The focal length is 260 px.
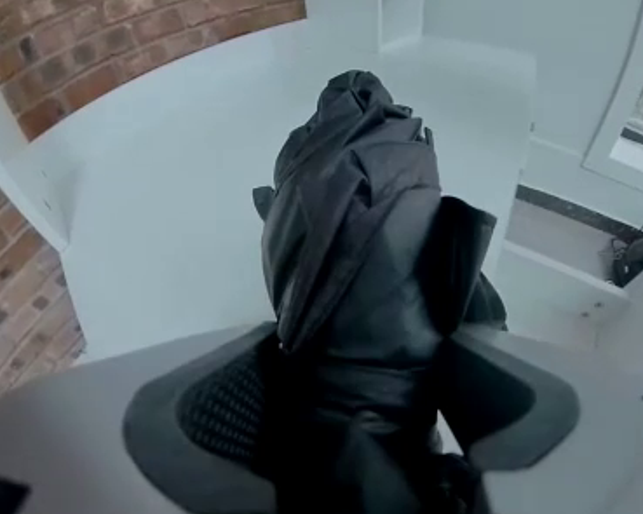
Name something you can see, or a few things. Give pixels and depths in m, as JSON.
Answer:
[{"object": "folded black umbrella", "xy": [351, 213], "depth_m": 0.085}]

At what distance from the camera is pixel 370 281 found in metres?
0.09

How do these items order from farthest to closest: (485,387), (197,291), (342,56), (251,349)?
(342,56)
(197,291)
(251,349)
(485,387)

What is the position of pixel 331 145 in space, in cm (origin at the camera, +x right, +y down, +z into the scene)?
(0.3, -4.1, 9.0)

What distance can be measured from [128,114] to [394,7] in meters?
0.79

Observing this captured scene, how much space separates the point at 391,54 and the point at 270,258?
0.63 metres

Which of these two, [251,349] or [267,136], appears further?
[267,136]

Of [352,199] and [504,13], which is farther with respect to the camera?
[504,13]

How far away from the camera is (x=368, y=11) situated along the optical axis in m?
0.42

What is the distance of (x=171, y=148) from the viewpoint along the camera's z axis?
1.086 feet

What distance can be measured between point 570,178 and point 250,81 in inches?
53.64

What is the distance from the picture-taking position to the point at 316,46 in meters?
0.57

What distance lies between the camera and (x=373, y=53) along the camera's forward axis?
0.50 m

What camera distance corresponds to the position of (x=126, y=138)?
377mm

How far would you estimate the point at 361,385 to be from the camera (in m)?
0.09

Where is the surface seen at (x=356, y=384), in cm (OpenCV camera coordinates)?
(1.1, 4.4, 8.9)

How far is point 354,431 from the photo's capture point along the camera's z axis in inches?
3.46

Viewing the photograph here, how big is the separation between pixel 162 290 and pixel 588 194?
153.9cm
